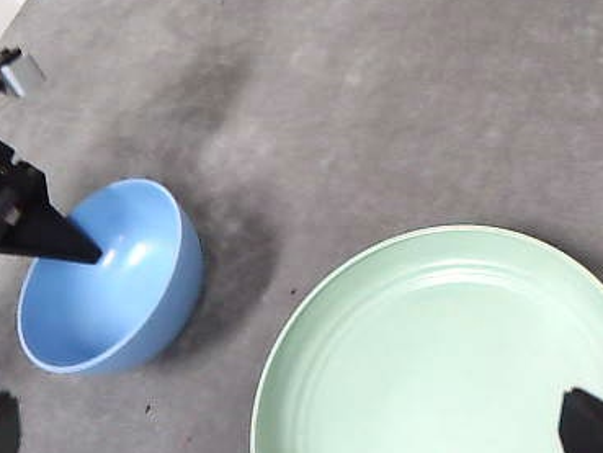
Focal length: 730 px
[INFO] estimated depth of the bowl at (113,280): 20 in.
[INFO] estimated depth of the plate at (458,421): 14 in.
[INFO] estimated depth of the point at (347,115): 20 in.
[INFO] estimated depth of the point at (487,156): 17 in.
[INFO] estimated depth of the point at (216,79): 24 in.
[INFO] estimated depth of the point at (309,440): 15 in.
